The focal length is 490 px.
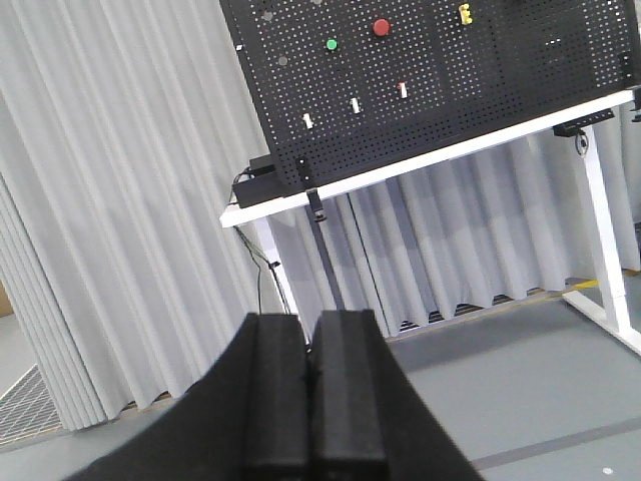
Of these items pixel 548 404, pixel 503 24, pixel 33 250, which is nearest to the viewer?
pixel 503 24

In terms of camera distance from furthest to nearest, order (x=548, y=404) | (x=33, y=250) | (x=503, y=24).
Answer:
(x=33, y=250)
(x=548, y=404)
(x=503, y=24)

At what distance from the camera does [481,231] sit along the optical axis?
6.735ft

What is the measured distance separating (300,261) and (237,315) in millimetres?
351

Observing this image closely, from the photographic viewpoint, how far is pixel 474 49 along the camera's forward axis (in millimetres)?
1231

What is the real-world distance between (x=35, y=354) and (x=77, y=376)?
0.188m

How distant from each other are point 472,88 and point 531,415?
93.9 centimetres

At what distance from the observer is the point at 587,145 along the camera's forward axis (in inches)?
58.48

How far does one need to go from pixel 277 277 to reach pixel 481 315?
97.8 centimetres

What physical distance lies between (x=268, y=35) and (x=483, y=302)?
143.8cm

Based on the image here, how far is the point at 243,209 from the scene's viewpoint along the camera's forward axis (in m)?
1.307

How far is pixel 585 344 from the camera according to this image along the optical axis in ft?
5.517

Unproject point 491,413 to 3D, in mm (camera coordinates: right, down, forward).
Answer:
(539, 583, 1487)

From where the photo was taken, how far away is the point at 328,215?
1.975m

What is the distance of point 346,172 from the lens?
1287mm

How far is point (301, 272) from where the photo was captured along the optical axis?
2.072 metres

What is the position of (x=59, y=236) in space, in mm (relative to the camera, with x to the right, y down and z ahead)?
(-1005, 74, 1982)

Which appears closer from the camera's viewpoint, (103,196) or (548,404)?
(548,404)

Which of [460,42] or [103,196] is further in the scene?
[103,196]

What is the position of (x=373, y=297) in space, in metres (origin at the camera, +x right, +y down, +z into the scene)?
(0.260, 0.329, 2.059)

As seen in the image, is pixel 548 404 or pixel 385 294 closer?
pixel 548 404

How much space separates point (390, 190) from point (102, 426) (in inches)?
61.65

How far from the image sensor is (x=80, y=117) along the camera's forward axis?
1.901 metres
